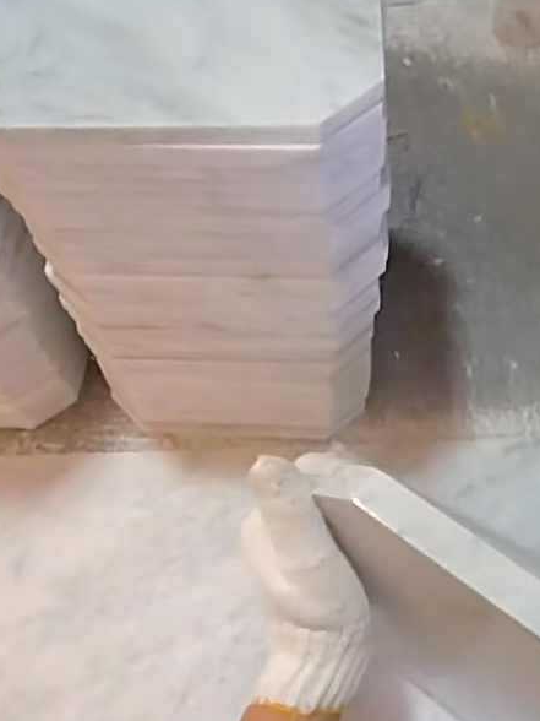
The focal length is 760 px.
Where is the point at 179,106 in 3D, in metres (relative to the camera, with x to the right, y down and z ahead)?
(-0.039, -0.110, 0.333)

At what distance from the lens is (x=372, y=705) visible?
0.468 m

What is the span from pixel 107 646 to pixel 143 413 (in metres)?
0.167

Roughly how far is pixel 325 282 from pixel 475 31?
0.578 metres

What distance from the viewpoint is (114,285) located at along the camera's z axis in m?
0.434

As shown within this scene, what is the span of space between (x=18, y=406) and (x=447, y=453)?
32.0 cm

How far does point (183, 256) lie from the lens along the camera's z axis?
0.403 metres

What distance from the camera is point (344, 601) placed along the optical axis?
0.358m

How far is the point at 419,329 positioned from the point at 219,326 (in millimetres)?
227

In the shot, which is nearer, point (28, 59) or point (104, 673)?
point (28, 59)

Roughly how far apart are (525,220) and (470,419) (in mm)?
225

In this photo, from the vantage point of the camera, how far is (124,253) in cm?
40.1

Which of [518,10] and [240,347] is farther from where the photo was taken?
[518,10]

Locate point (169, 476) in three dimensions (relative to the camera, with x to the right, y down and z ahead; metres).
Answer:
(-0.073, 0.085, 0.558)

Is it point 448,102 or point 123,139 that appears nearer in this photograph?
point 123,139

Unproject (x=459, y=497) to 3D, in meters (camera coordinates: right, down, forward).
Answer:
(0.134, 0.096, 0.532)

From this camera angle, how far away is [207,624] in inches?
19.57

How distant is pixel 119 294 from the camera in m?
0.443

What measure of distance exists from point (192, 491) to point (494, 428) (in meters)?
0.233

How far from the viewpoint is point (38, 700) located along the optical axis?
1.577 ft

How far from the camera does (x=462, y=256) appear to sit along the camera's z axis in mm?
675

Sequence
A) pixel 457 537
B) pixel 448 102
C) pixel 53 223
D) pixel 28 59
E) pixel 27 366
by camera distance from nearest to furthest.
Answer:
1. pixel 457 537
2. pixel 28 59
3. pixel 53 223
4. pixel 27 366
5. pixel 448 102

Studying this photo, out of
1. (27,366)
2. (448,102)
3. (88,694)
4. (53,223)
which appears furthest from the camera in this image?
(448,102)
